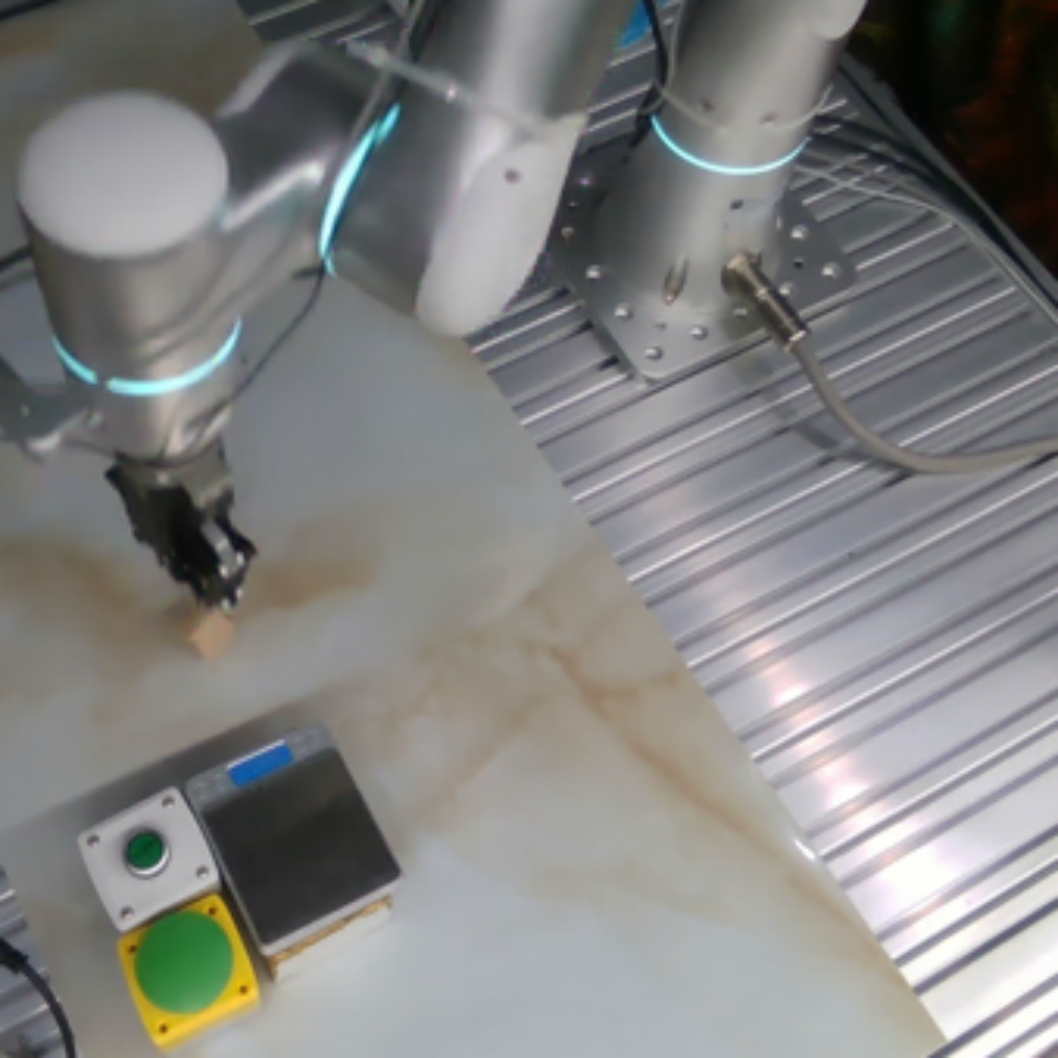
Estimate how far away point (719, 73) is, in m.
1.010
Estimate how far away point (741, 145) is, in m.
1.058
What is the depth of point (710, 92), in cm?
102.6
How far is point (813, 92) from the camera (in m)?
1.031
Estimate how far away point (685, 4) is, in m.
1.025
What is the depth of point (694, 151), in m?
1.078
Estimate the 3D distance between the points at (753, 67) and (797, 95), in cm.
4.9
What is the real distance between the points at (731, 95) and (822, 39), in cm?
7.2
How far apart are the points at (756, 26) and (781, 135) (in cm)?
11.3
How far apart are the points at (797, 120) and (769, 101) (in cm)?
4.4
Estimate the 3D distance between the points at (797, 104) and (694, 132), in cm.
7.5
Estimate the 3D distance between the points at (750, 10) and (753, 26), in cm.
1.1
